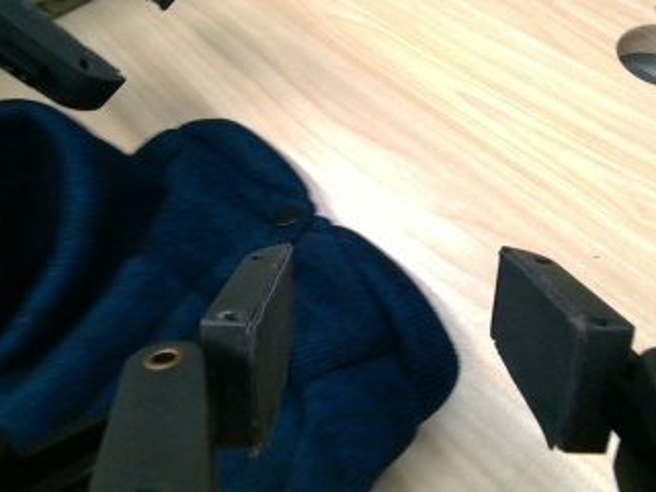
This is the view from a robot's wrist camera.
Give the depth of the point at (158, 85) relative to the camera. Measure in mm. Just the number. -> 257
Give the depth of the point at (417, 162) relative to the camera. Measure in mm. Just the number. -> 211
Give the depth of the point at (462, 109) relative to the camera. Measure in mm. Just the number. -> 224
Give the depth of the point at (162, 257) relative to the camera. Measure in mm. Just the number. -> 169
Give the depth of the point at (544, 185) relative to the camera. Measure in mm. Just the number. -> 198
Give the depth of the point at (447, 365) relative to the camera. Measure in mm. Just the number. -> 147
